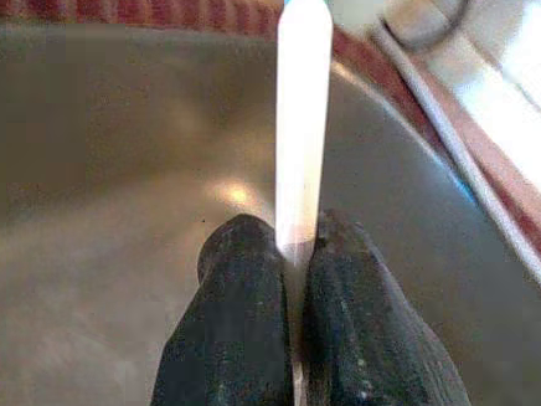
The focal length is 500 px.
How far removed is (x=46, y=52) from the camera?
7.37 inches

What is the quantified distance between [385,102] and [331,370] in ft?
0.968

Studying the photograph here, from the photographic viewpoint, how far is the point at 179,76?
10.27 inches

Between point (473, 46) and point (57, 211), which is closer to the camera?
point (57, 211)

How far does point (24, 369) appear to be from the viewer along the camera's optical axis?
246 millimetres

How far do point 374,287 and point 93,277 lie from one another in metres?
0.250

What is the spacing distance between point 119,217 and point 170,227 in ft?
0.139

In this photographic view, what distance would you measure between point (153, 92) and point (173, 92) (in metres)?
0.015

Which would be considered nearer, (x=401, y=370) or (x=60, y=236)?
(x=401, y=370)

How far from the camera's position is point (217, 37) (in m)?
0.256

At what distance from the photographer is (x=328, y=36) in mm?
81

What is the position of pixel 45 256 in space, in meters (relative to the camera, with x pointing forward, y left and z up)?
(0.268, 0.124, -0.029)

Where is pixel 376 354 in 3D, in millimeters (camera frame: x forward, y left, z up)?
(61, -13, -18)

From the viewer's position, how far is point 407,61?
347mm

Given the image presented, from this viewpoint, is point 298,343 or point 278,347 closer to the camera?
point 278,347

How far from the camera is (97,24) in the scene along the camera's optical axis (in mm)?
194

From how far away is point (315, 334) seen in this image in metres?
0.073

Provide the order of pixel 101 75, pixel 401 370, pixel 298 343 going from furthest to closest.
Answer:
pixel 101 75 > pixel 298 343 > pixel 401 370

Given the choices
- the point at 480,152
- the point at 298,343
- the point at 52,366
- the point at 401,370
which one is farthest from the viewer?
the point at 480,152

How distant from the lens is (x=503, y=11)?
1.204ft

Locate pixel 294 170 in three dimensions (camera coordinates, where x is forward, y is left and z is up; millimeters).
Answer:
(82, -4, 5)

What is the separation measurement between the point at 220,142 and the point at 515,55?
22.5cm

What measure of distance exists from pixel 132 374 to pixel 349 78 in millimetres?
227
